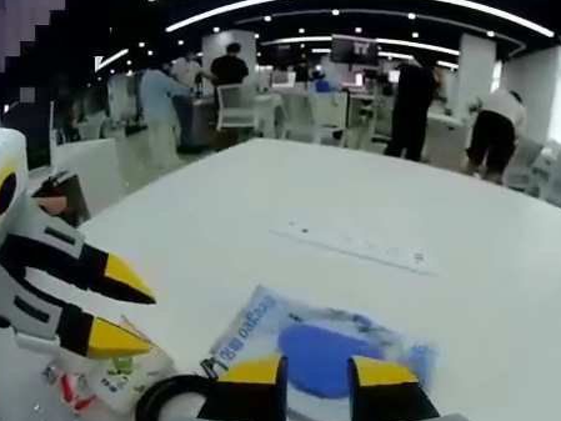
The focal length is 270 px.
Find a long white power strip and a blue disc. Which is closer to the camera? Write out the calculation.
Long white power strip: pixel (367, 247), depth ≈ 42.1 cm
Blue disc: pixel (317, 352), depth ≈ 24.5 cm
Depths: 24.5 < 42.1
Closer to the camera: blue disc
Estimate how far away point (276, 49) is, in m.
2.664
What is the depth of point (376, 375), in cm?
8.8
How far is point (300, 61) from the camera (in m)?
2.830
